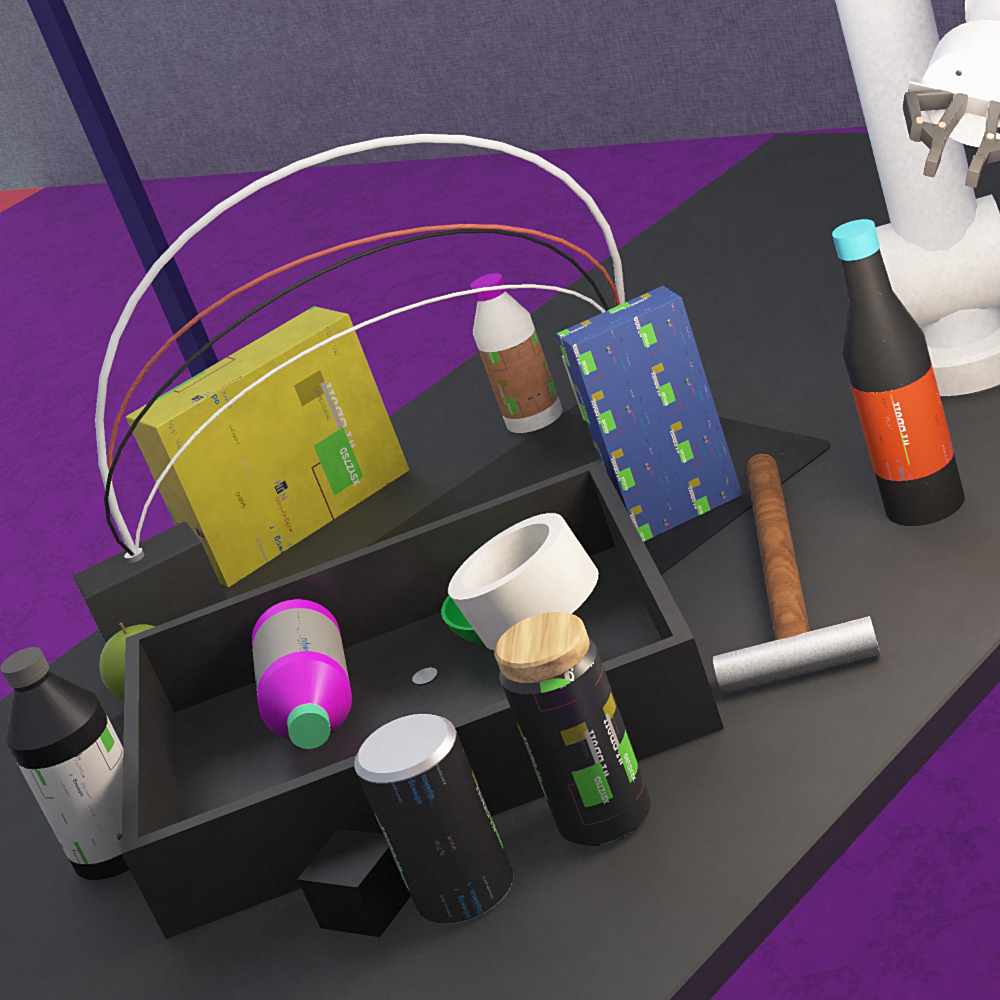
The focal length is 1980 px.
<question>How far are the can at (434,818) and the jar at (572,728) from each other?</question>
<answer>about 0.10 m</answer>
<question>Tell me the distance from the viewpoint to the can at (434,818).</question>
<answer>about 1.20 m</answer>
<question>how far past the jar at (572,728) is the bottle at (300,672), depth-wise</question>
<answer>about 0.23 m</answer>
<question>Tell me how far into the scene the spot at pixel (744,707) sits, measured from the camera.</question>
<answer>about 1.35 m</answer>
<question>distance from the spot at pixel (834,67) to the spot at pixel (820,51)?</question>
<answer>about 0.05 m</answer>
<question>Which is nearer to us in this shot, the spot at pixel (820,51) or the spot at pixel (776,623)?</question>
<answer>the spot at pixel (776,623)</answer>
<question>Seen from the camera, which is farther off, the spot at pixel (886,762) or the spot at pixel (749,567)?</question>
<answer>the spot at pixel (749,567)</answer>
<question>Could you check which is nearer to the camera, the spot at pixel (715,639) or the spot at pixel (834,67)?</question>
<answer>the spot at pixel (715,639)</answer>
